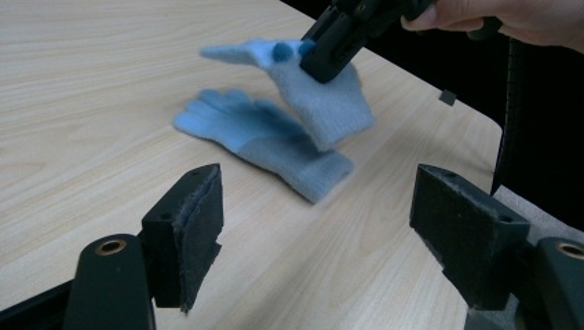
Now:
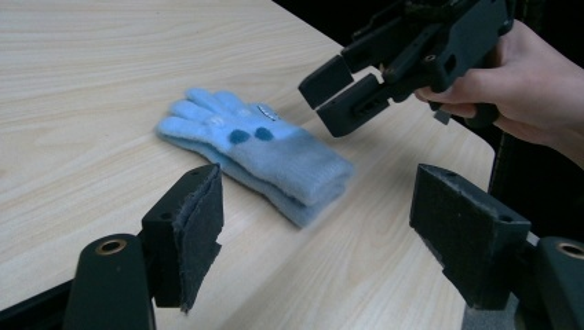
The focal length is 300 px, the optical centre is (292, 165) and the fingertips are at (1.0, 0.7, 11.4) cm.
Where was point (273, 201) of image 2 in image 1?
[287, 180]
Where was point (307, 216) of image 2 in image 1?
[320, 192]
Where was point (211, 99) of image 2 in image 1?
[220, 98]
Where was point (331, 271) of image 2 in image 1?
[344, 242]
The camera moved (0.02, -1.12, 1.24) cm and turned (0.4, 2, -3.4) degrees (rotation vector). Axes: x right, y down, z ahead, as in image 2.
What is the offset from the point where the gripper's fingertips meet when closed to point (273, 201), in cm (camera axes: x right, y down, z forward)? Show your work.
Match in image 1: (287, 180)
Lens distortion: small
Corrected for the turn = (287, 180) rotated by (-0.4, -2, 3.4) degrees = (276, 181)
Shift in y = 181 - 201 = -20 px
Pixels from centre = 181 - 165 = 16 px
Depth = (focal length * move down - pixels from centre * move ahead) / shift = (300 * (-1.12) - 16 * 1.24) / (-20) = (-336 - 19.84) / (-20) = -355.84 / (-20) = 17.8 cm
Right of the camera = (x - centre x) * depth / focal length = (273 - 292) * 17.8 / 300 = -1.1 cm
Down from the camera = (y - centre y) * depth / focal length = (201 - 165) * 17.8 / 300 = 2.1 cm
From the fingertips = (right, down, depth) - fingertips = (-1.1, 2.1, 17.8) - (1.0, 0.7, 11.4) = (-2.1, 1.4, 6.4) cm
Between the fingers? no
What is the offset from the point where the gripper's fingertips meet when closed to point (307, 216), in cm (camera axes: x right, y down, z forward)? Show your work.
Match in image 1: (320, 192)
Lens distortion: small
Corrected for the turn = (320, 192) rotated by (-0.4, -2, 3.4) degrees = (308, 195)
Shift in y = 195 - 216 = -21 px
Pixels from centre = 195 - 165 = 30 px
Depth = (focal length * move down - pixels from centre * move ahead) / shift = (300 * (-1.12) - 30 * 1.24) / (-21) = (-336 - 37.2) / (-21) = -373.2 / (-21) = 17.8 cm
Right of the camera = (x - centre x) * depth / focal length = (307 - 292) * 17.8 / 300 = 0.9 cm
Down from the camera = (y - centre y) * depth / focal length = (216 - 165) * 17.8 / 300 = 3.0 cm
From the fingertips = (right, down, depth) - fingertips = (0.9, 3.0, 17.8) - (1.0, 0.7, 11.4) = (-0.1, 2.3, 6.4) cm
Between the fingers? no
